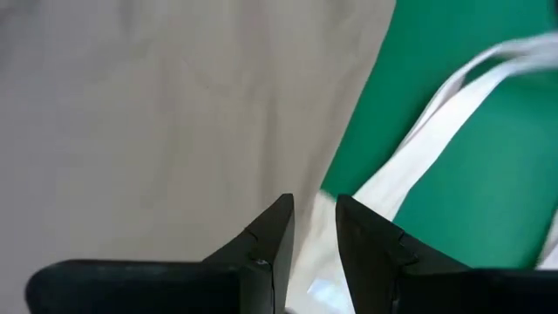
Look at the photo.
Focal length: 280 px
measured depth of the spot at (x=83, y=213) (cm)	18.5
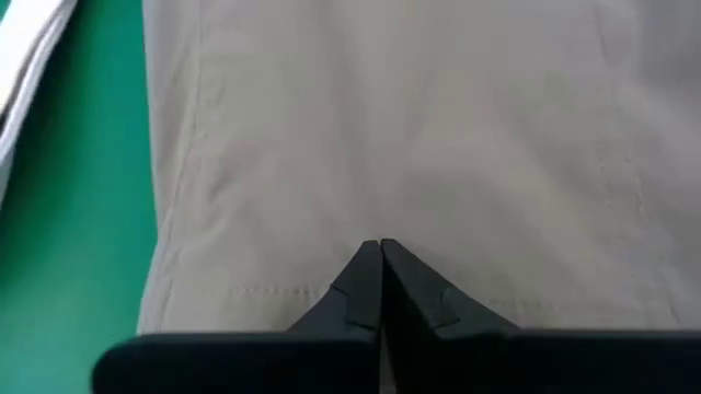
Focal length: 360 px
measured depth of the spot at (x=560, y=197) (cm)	11.9
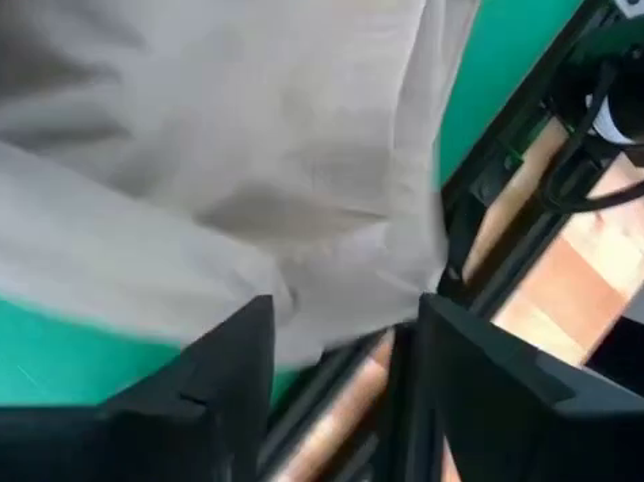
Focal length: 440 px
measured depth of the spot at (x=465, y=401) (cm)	8.8
